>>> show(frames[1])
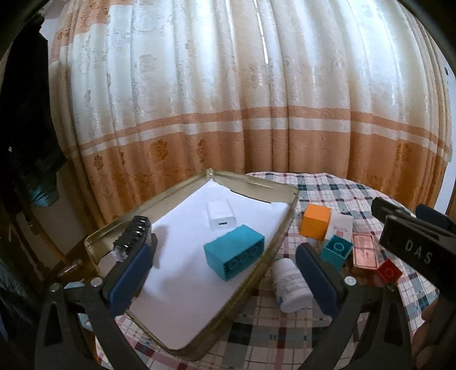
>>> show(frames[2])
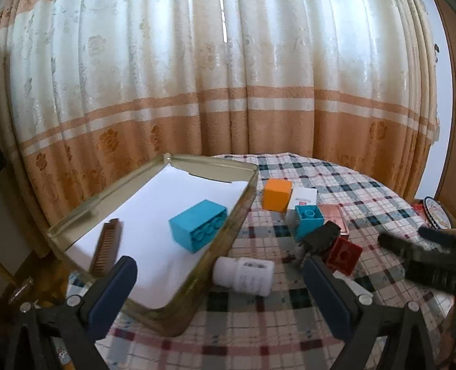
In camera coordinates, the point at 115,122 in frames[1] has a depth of 0.560 metres.
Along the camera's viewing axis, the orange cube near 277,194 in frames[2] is 0.291 metres out.
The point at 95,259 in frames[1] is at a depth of 0.188 metres.
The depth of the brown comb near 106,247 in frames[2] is 0.198 metres.
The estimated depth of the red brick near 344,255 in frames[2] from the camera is 0.171 metres.
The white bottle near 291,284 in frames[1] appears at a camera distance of 0.141 metres.
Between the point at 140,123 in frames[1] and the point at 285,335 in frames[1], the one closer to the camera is the point at 285,335 in frames[1].
